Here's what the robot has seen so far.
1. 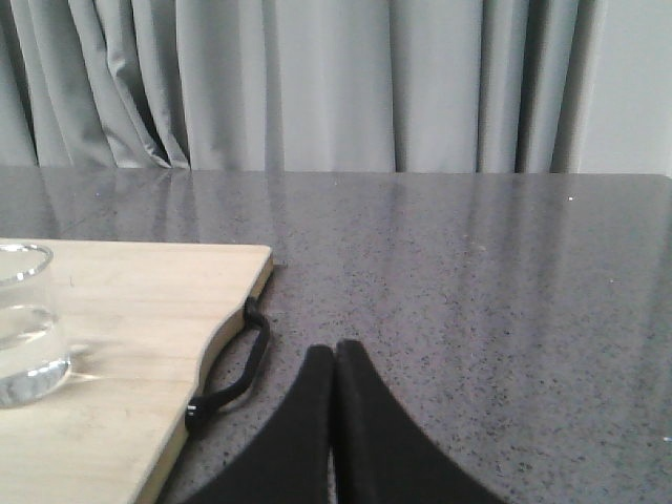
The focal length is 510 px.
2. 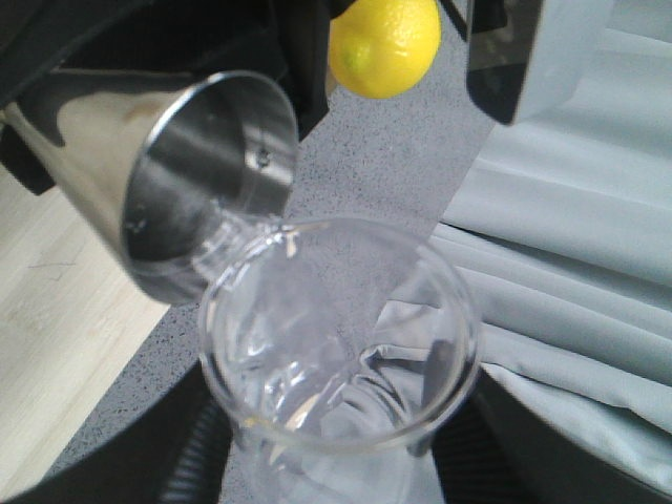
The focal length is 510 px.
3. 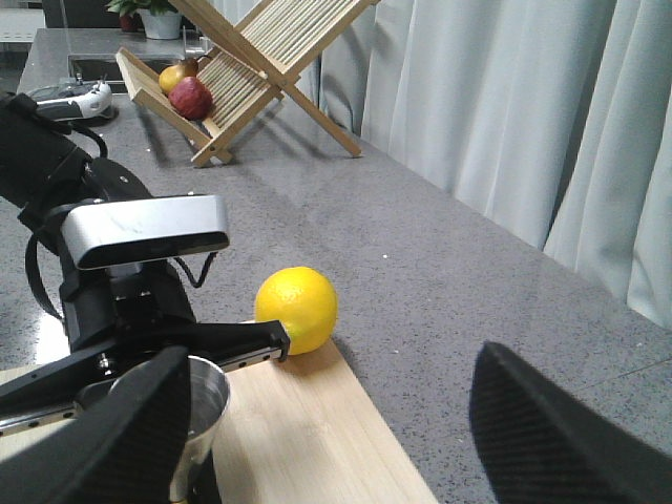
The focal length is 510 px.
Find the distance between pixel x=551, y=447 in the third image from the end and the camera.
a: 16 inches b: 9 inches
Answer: b: 9 inches
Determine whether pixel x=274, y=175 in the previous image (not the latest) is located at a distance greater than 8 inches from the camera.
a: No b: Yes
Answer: a: No
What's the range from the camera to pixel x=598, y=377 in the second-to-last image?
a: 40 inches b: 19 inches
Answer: b: 19 inches
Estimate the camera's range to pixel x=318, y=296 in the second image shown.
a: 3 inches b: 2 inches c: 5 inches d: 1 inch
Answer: c: 5 inches
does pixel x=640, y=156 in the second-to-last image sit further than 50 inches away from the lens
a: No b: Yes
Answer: a: No
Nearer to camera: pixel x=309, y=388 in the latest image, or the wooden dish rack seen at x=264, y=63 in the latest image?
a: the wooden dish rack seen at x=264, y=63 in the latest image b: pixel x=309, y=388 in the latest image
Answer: b: pixel x=309, y=388 in the latest image
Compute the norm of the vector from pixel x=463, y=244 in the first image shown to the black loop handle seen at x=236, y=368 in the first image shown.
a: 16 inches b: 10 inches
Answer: b: 10 inches
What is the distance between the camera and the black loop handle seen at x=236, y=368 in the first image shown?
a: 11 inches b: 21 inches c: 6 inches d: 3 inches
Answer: a: 11 inches
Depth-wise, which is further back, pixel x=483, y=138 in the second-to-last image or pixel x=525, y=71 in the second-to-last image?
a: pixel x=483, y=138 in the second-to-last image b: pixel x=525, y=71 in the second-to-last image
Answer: a: pixel x=483, y=138 in the second-to-last image
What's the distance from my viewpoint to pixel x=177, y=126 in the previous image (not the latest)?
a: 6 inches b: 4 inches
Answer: b: 4 inches
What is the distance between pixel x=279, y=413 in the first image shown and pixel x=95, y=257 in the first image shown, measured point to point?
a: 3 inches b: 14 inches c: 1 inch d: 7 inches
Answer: b: 14 inches
